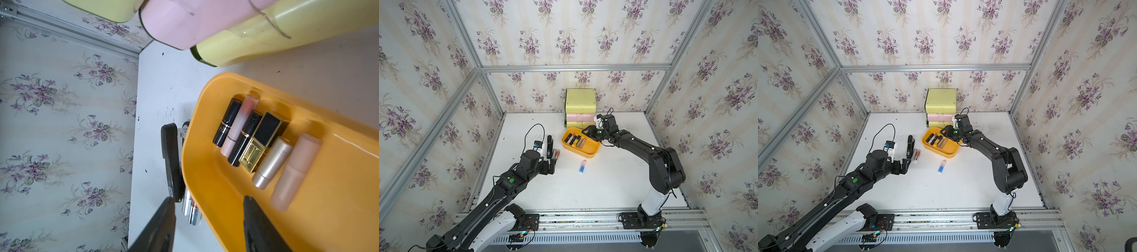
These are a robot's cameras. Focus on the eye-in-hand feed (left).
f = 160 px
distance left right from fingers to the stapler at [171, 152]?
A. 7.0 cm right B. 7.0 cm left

B

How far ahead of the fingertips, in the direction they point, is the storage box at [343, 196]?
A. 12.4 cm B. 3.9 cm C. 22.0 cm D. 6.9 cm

B

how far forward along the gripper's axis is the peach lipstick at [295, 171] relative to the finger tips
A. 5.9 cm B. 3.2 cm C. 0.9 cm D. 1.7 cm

A

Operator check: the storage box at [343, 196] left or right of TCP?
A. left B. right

B

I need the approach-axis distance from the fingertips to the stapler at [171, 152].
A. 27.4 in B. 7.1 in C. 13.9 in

B

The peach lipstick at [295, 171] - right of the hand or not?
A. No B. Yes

B

